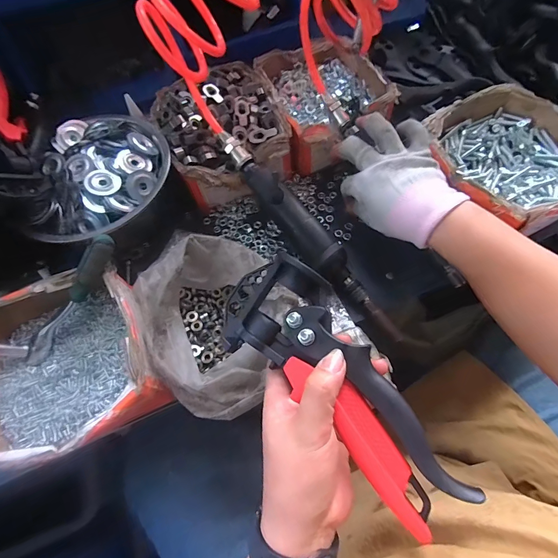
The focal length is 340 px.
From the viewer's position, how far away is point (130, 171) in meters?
0.38

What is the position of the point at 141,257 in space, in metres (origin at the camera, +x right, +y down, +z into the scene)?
(-0.169, -0.026, 0.420)

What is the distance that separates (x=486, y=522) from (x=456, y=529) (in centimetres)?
2.3

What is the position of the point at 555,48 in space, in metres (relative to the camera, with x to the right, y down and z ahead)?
(0.390, -0.326, 0.483)

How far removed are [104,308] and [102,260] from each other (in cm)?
6.2

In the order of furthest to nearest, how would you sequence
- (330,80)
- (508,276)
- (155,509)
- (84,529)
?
(84,529) > (330,80) > (155,509) > (508,276)

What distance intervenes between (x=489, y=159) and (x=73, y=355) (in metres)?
0.51

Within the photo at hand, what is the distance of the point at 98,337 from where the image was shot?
349mm

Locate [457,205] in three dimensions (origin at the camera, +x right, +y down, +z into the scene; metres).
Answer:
(0.159, -0.066, 0.304)

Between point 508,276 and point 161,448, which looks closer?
point 508,276

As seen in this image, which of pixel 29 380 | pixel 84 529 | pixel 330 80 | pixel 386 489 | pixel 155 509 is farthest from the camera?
pixel 84 529

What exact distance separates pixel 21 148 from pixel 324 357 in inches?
14.59

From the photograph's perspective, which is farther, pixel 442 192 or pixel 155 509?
pixel 155 509

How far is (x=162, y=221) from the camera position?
433 millimetres

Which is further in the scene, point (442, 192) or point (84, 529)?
point (84, 529)

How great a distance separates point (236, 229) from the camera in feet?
1.40

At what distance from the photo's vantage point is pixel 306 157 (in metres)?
0.42

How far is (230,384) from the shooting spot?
0.31m

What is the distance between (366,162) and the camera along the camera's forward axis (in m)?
0.36

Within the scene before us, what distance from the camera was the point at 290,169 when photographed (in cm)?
43.1

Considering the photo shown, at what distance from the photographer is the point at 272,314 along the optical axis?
33.0 centimetres

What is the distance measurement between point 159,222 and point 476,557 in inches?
16.83

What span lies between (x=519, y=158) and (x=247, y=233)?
1.080ft
